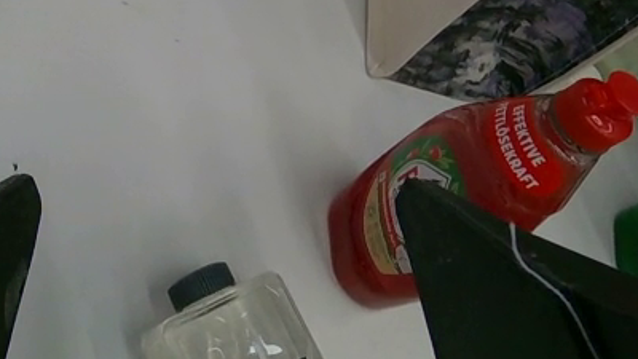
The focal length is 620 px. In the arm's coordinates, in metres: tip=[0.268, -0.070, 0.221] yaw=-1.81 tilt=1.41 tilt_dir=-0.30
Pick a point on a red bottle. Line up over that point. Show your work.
Red bottle: pixel (517, 157)
Where the gripper would land: (91, 351)
Error right in the image: about 0.155 m
Error up in the image: about 0.065 m
Image right, in the arm's axes = (cos(yaw), sin(yaw)) = (cos(-1.81), sin(-1.81)) = (-0.237, -0.972)
Image up, in the arm's axes = (-sin(yaw), cos(yaw)) = (0.972, -0.237)
Move = error right * image right + error up * image up = 0.155 * (-0.237, -0.972) + 0.065 * (0.972, -0.237) = (0.026, -0.166) m
Target = tip + move = (0.268, -0.070) + (0.026, -0.166) = (0.294, -0.236) m
Length of the move = sqrt(0.026^2 + (-0.166)^2) = 0.168 m
Already lined up (within 0.02 m)? 0.168 >= 0.02, so no
